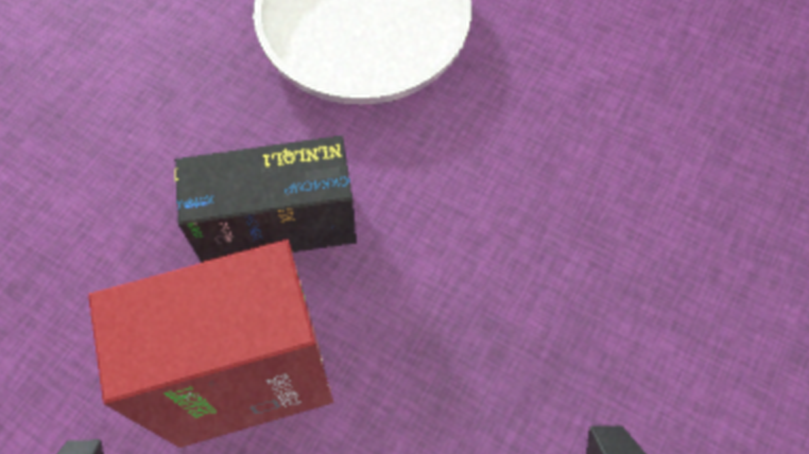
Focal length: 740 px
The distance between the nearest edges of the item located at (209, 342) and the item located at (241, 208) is 1.1 in.
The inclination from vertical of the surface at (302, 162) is 90°.
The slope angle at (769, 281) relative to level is 0°.
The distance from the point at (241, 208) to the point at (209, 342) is 2.6 in.
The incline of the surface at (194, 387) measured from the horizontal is 89°.
